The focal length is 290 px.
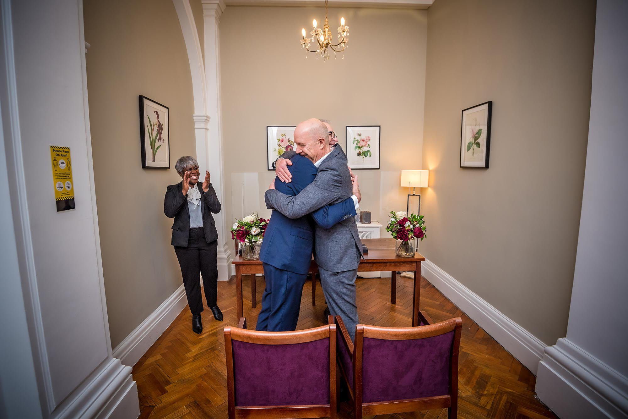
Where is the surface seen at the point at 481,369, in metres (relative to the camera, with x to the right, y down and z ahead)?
(1.38, 1.32, 2.39)

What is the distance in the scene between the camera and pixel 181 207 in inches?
111

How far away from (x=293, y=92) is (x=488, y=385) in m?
4.31

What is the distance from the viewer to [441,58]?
4074mm

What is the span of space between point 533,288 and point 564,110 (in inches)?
56.7

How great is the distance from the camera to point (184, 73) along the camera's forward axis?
3768 mm

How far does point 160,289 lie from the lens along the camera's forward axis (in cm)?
310

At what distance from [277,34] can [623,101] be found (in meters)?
4.24

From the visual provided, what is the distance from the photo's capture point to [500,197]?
2.88 m

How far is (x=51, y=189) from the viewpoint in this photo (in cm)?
136

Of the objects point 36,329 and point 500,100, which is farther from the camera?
point 500,100

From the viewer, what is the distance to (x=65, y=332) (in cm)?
143

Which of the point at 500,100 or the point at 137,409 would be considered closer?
the point at 137,409

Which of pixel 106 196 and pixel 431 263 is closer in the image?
pixel 106 196

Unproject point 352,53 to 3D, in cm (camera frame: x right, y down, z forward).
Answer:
(60, -245, 455)

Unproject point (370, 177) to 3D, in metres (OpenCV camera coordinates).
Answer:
(0.93, -0.53, 4.79)

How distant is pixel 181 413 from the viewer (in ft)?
6.48

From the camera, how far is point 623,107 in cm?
158

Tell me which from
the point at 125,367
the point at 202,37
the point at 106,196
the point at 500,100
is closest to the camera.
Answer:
the point at 125,367

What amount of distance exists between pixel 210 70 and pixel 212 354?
3783mm

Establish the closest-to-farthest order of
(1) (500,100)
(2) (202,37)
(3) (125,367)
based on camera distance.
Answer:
(3) (125,367) → (1) (500,100) → (2) (202,37)

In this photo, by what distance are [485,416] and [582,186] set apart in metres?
1.72

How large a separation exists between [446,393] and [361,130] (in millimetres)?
3993
